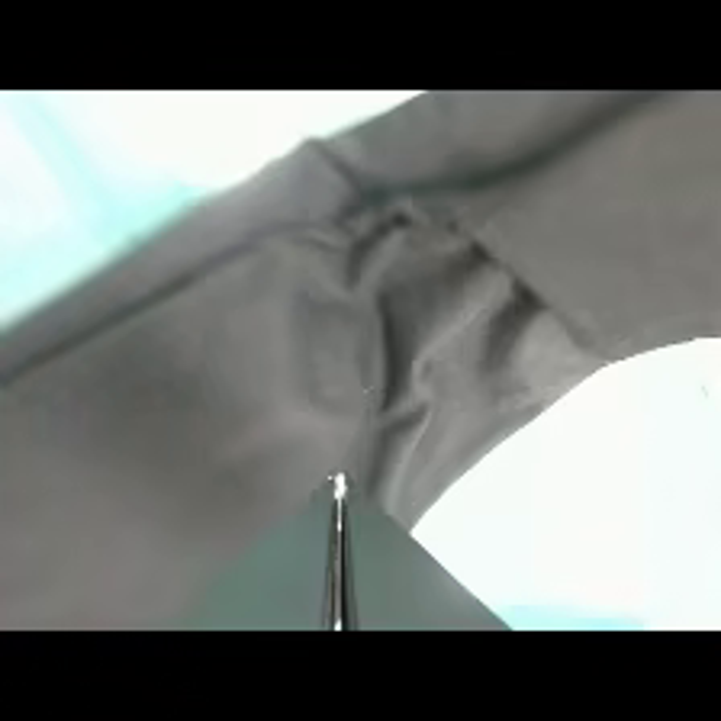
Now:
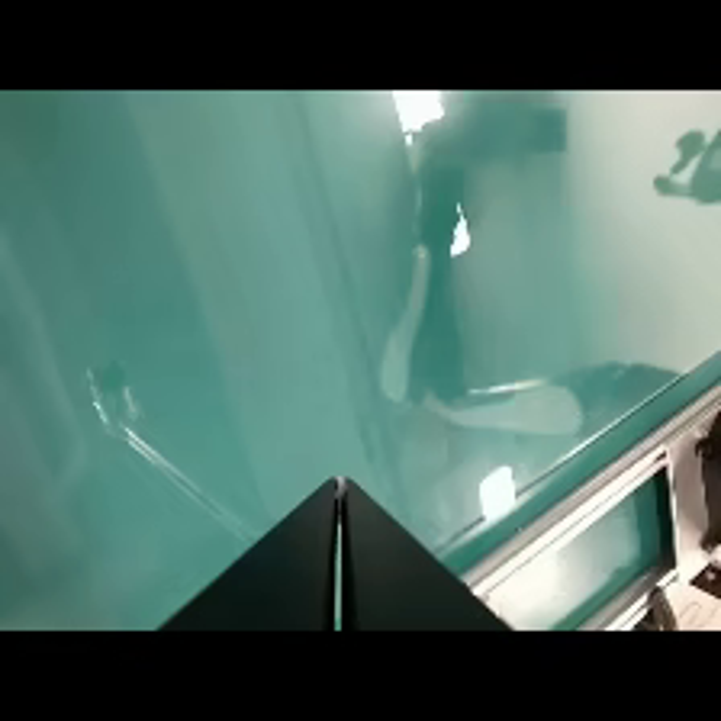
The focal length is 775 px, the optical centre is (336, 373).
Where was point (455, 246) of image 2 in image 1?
out of view
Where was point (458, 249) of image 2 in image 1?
out of view
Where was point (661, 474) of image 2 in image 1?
out of view
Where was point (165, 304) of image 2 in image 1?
out of view
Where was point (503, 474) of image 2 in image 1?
out of view
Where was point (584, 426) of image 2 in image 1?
out of view
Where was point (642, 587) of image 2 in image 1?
out of view
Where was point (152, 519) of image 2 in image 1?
out of view
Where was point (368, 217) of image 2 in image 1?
out of view
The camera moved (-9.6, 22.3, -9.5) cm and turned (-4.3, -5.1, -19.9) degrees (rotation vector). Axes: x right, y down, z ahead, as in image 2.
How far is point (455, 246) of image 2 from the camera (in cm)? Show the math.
Same point in image 1: out of view, so can't triangulate
Depth by eye ≈ 46.0 cm
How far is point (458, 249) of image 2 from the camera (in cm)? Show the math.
Same point in image 1: out of view, so can't triangulate
Depth by eye ≈ 46.1 cm
